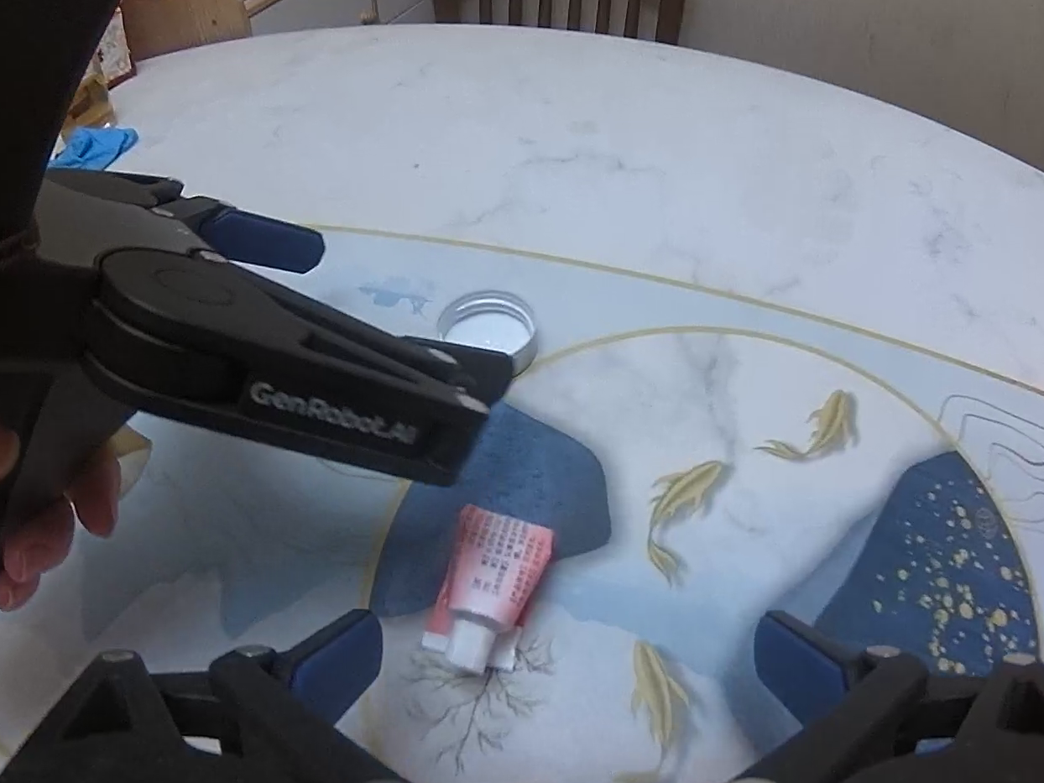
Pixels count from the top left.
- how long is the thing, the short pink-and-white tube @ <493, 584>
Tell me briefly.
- Somewhere around 0.047 m.
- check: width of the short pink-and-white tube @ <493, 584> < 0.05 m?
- Yep.
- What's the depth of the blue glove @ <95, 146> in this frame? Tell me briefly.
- Depth: 0.363 m.
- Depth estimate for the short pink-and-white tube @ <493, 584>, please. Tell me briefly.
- Somewhere near 0.171 m.
